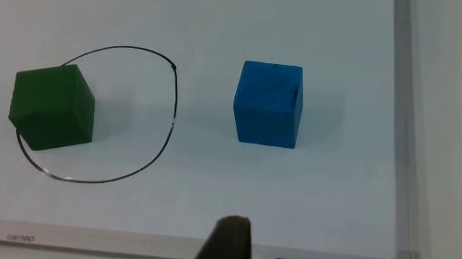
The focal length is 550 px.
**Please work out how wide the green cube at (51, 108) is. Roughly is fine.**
About 7 centimetres across.

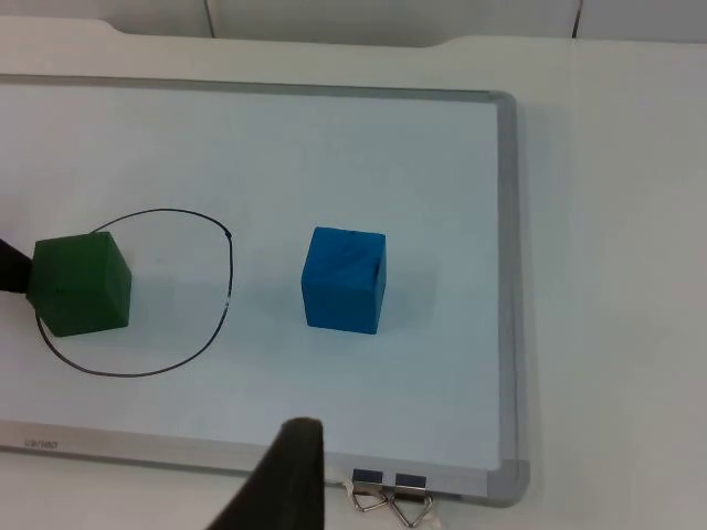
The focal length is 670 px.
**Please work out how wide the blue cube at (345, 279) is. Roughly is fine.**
About 6 centimetres across.

